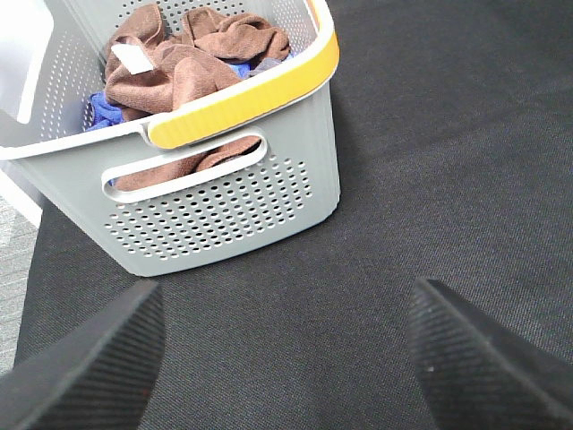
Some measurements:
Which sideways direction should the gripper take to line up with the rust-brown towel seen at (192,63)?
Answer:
left
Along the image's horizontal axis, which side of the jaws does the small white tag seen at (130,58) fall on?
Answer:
left
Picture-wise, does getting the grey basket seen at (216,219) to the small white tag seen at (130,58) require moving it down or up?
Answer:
up
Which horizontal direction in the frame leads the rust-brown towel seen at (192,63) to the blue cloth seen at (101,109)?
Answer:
left
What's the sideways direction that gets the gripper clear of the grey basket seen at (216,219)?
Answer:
right
